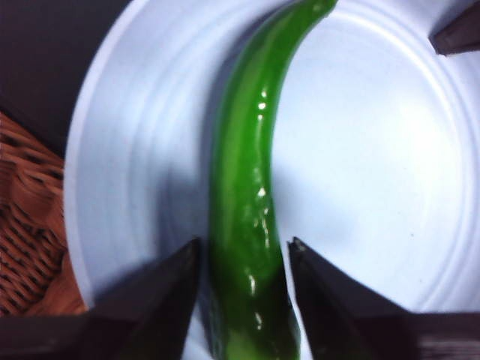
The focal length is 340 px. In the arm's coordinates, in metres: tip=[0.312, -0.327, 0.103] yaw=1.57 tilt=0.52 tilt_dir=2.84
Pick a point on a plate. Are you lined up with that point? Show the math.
Plate: pixel (376, 165)
Where the gripper would land: (245, 249)
Gap right in the picture ≈ 0.069 m
Gap up in the picture ≈ 0.039 m
Picture right, in the arm's axes = (cos(yaw), sin(yaw)) = (cos(1.57), sin(1.57)) = (0.001, 1.000)
Picture up, in the arm's axes = (-sin(yaw), cos(yaw)) = (-1.000, 0.001)
Move = gap right × picture right + gap up × picture up = 0.069 × (0.001, 1.000) + 0.039 × (-1.000, 0.001) = (-0.039, 0.069) m
Target = tip + move = (0.312, -0.327) + (-0.039, 0.069) = (0.273, -0.258) m
Distance to move = √((-0.039)² + 0.069²) = 0.079 m
Lined up (within 0.02 m)? 0.079 ≥ 0.02, so no
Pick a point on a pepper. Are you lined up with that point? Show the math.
Pepper: pixel (253, 322)
Where the gripper would land: (245, 249)
Gap right in the picture ≈ 0.000 m
Gap up in the picture ≈ -0.023 m
Picture right, in the arm's axes = (cos(yaw), sin(yaw)) = (cos(1.57), sin(1.57)) = (0.001, 1.000)
Picture up, in the arm's axes = (-sin(yaw), cos(yaw)) = (-1.000, 0.001)
Move = gap right × picture right + gap up × picture up = 0.000 × (0.001, 1.000) + (-0.023) × (-1.000, 0.001) = (0.023, 0.000) m
Target = tip + move = (0.312, -0.327) + (0.023, 0.000) = (0.335, -0.327) m
Distance to move = √(0.023² + 0.000²) = 0.023 m
Lined up (within 0.02 m)? 0.023 ≥ 0.02, so no
